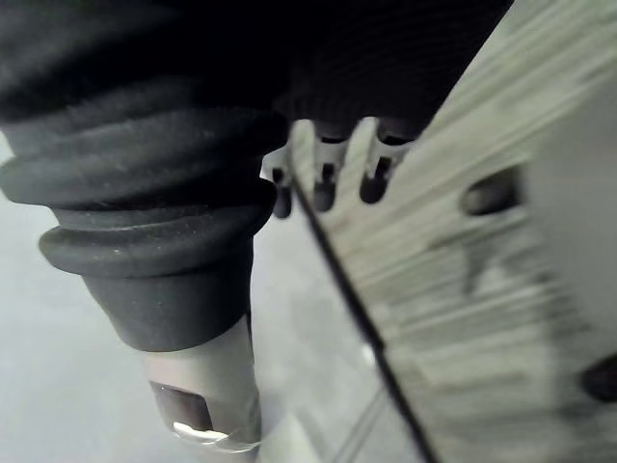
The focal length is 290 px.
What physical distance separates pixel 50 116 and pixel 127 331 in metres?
0.048

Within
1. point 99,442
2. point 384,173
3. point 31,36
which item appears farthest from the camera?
point 99,442

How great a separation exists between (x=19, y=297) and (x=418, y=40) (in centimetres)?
35.8

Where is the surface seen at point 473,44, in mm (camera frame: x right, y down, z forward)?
(41, -47, 69)

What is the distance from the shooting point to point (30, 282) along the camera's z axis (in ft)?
0.862

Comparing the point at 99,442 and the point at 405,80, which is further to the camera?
the point at 99,442

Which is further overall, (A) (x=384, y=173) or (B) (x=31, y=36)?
(A) (x=384, y=173)

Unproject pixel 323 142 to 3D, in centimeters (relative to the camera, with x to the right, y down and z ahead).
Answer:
(1.1, -4.7, 13.5)

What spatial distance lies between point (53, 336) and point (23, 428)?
0.097m

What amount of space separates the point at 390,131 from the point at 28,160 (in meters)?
0.102

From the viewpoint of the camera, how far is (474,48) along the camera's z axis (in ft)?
0.230

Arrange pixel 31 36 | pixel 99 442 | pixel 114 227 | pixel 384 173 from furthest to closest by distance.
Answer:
pixel 99 442, pixel 384 173, pixel 114 227, pixel 31 36

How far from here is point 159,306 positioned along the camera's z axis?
6.5 centimetres

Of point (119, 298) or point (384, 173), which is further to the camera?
point (384, 173)

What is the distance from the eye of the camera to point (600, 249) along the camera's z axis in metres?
0.269

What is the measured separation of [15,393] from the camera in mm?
267

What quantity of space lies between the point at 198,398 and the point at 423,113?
108mm

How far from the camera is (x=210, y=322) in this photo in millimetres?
72

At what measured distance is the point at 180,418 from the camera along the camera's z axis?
0.086 m

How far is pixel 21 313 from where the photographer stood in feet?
0.867

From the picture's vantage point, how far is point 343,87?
7.3 centimetres

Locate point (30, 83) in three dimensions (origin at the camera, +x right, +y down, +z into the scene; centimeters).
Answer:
(-3.6, -2.1, 3.8)

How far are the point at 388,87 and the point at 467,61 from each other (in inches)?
0.78
